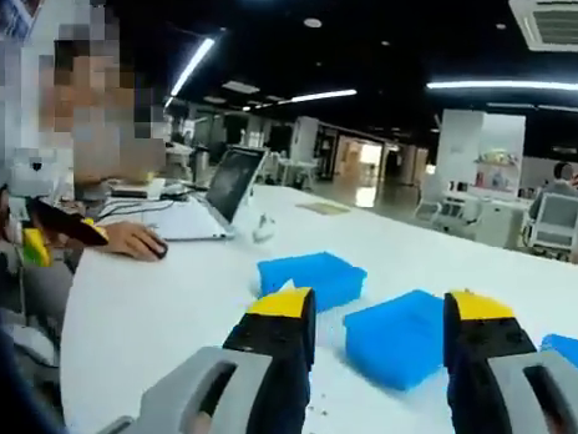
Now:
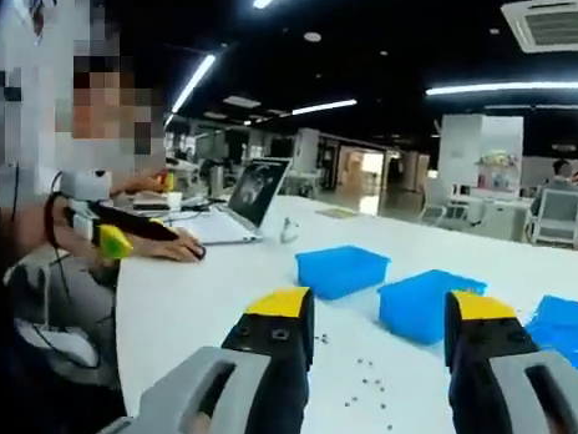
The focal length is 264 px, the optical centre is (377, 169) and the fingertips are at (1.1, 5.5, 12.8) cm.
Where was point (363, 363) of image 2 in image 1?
[326, 398]
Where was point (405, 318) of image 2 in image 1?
[377, 354]
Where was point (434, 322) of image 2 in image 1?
[410, 359]
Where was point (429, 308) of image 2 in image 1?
[406, 339]
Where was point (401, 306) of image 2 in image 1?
[373, 338]
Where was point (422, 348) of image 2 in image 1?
[393, 392]
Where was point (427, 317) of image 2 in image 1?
[404, 351]
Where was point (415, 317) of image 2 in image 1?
[389, 351]
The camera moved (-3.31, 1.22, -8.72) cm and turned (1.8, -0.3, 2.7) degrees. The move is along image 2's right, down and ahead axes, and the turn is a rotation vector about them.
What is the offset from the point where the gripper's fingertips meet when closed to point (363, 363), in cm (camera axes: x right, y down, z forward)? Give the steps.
Match in image 1: (326, 398)
Lens distortion: too large to triangulate
Depth by eye ≈ 25.4 cm
Right of the camera ≈ -1.7 cm
Down from the camera ≈ 23.4 cm
From the fingertips = (right, down, depth) − fingertips = (-1.7, 23.4, 25.4) − (1.1, 5.5, 12.8) = (-2.8, 17.9, 12.6) cm
Is that point where the fingertips would close? no
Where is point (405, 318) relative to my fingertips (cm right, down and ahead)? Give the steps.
Match in image 1: (377, 354)
Lens distortion: too large to triangulate
Depth by eye ≈ 33.1 cm
Right of the camera ≈ 4.0 cm
Down from the camera ≈ 21.3 cm
From the fingertips = (right, down, depth) − fingertips = (4.0, 21.3, 33.1) − (1.1, 5.5, 12.8) = (2.9, 15.8, 20.3) cm
Is that point where the fingertips would close? no
